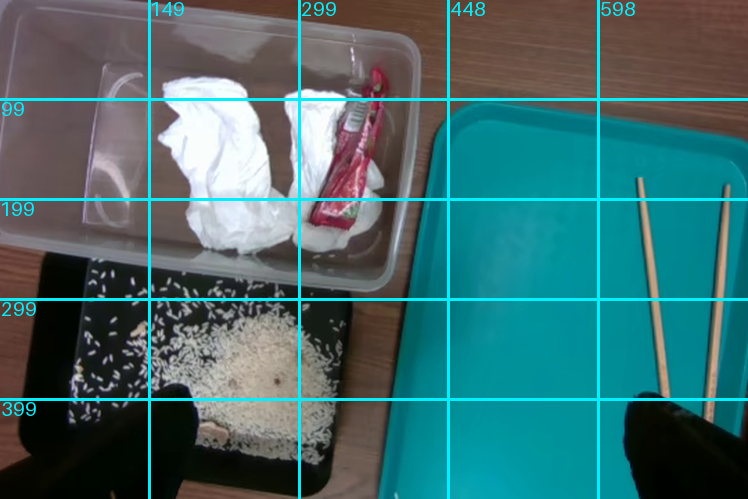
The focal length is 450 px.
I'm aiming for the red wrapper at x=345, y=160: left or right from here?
left
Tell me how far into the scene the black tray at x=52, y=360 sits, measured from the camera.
392 mm
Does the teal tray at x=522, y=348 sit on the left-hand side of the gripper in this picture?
nope
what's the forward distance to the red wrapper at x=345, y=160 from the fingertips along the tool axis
292 mm
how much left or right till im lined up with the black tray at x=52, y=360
318 mm left
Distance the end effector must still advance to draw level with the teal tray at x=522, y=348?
253 mm
